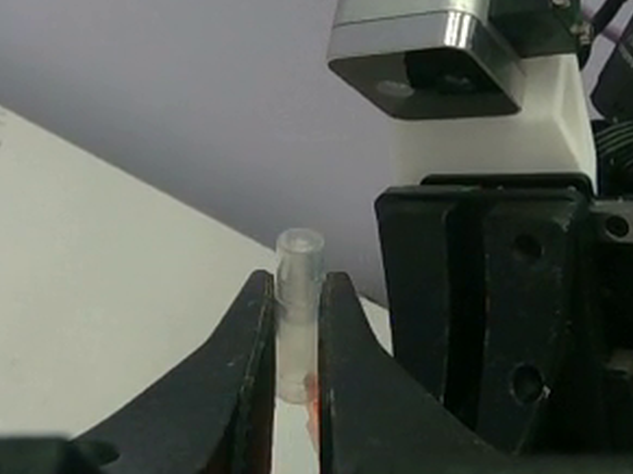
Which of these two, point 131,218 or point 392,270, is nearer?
point 392,270

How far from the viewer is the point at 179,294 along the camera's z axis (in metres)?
0.68

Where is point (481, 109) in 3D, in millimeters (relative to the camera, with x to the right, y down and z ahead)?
(43, -33, 220)

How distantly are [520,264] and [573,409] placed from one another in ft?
0.15

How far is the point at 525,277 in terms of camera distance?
0.674ft

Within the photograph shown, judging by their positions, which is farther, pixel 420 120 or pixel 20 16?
pixel 20 16

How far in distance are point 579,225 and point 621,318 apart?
4.0 centimetres

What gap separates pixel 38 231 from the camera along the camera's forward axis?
669 millimetres

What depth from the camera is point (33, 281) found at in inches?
24.67

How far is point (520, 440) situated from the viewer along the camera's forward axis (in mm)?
204

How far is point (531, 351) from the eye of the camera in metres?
0.20

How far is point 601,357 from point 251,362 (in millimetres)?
144

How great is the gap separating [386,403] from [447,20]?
12.8cm

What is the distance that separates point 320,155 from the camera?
77.6 centimetres

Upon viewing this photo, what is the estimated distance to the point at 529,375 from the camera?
208mm

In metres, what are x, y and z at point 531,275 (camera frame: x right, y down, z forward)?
(0.052, 0.009, 0.205)

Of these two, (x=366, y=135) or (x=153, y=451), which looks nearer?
(x=153, y=451)

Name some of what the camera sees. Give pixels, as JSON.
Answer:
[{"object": "small clear cap", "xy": [299, 279]}]
